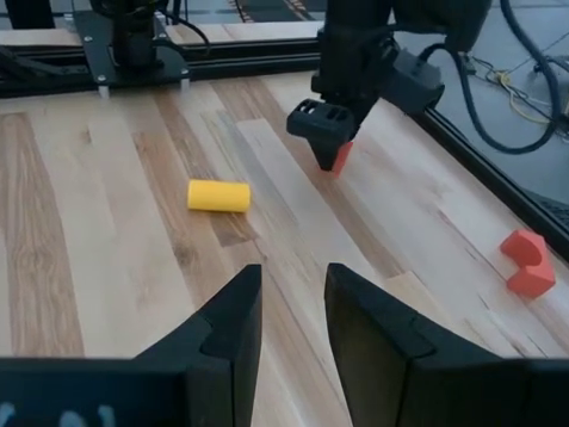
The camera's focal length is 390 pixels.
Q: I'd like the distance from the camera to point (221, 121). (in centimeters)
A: 51.6
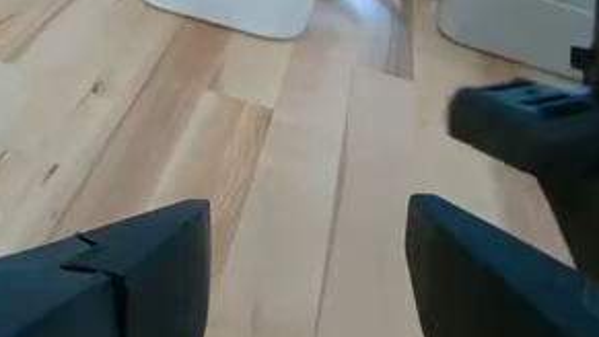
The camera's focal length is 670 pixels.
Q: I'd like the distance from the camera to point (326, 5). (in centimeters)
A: 54.1
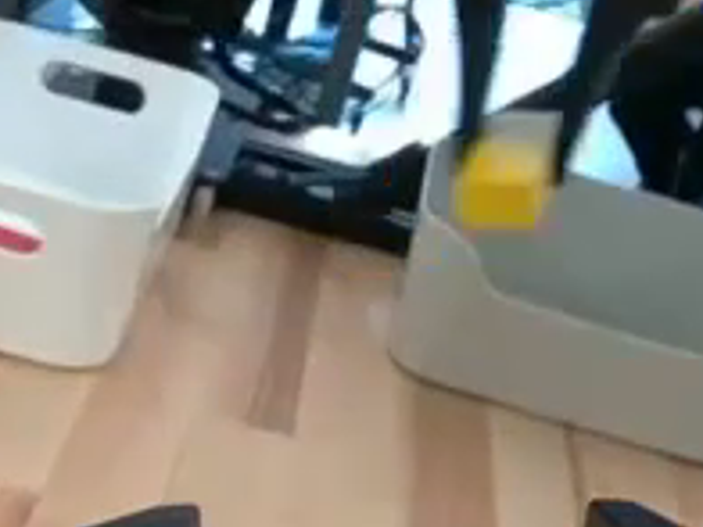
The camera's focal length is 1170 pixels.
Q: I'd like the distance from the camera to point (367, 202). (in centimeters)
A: 70.0
